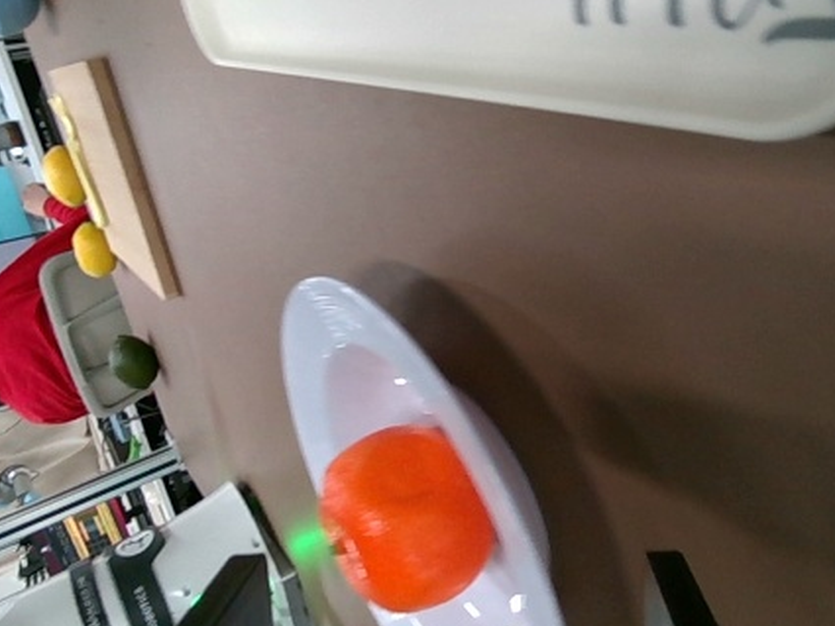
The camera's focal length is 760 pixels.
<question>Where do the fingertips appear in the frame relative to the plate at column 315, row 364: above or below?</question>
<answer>below</answer>
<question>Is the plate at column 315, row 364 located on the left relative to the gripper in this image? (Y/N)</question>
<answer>Y</answer>
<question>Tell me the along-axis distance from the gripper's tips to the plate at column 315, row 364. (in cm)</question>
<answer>roughly 18.9 centimeters</answer>
